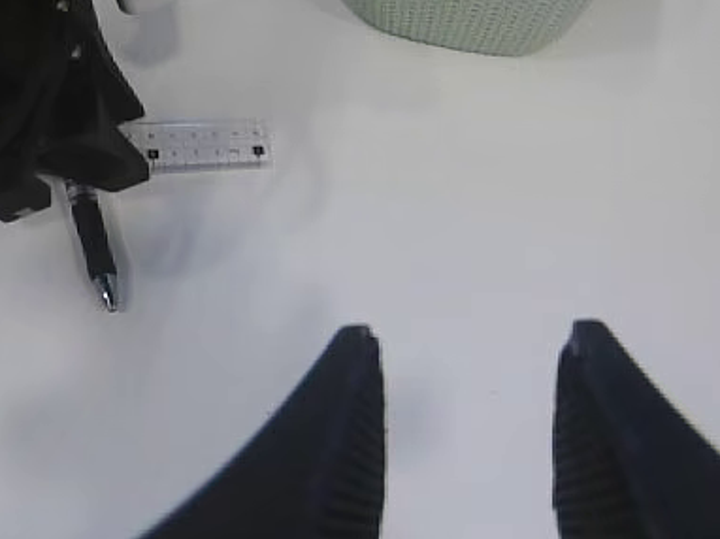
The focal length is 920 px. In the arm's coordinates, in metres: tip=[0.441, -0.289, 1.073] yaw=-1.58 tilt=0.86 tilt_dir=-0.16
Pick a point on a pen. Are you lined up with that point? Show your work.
Pen: at (83, 200)
Spot straight below the gripper: (326, 508)
Error right in the image ≈ -0.116 m
Error up in the image ≈ 0.133 m
Image right, in the arm's axes = (cos(yaw), sin(yaw)) = (cos(-1.58), sin(-1.58)) = (-0.009, -1.000)
Image up, in the arm's axes = (-sin(yaw), cos(yaw)) = (1.000, -0.009)
Move = error right · image right + error up · image up = -0.116 · (-0.009, -1.000) + 0.133 · (1.000, -0.009) = (0.134, 0.115) m
Goal = tip + move = (0.441, -0.289) + (0.134, 0.115) = (0.575, -0.174) m
Distance to move = √(0.134² + 0.115²) = 0.177 m
Lined up (within 0.02 m)? 0.177 ≥ 0.02, so no
